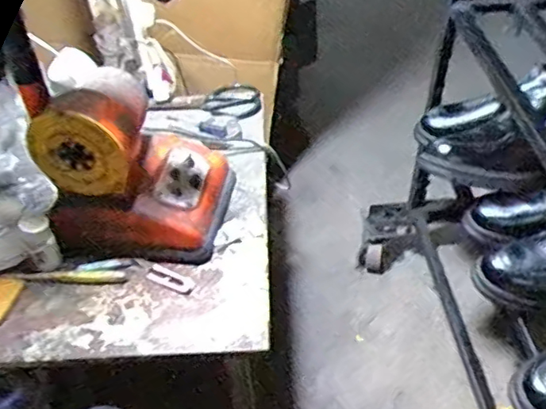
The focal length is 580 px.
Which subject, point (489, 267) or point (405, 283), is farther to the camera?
point (405, 283)

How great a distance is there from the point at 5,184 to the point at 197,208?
0.33 m

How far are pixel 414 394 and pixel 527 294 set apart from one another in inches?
15.46

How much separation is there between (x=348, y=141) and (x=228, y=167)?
2.321 feet

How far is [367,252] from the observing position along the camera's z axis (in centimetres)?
122.0

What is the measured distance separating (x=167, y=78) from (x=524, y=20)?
2.016ft

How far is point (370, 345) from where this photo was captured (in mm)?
1144

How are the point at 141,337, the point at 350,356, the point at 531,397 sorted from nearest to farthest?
the point at 531,397 → the point at 141,337 → the point at 350,356

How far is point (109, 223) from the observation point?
30.51 inches

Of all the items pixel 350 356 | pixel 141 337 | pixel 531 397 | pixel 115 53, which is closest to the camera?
pixel 531 397

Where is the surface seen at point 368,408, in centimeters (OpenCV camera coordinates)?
(17.4, 37.1, 104.6)

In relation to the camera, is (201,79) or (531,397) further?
(201,79)

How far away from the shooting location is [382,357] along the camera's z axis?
3.706 feet

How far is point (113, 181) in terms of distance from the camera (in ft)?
2.49

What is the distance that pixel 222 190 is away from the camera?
33.66 inches

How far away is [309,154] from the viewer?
4.804 feet

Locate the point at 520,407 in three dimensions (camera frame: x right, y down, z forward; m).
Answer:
(0.279, 0.229, 0.649)

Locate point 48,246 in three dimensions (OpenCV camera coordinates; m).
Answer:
(-0.304, 0.057, 0.779)

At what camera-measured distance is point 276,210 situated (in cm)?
129.7

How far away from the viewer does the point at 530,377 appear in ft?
2.12

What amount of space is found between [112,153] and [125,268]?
17.2 centimetres

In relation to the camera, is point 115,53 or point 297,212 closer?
point 115,53

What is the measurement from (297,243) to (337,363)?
281mm
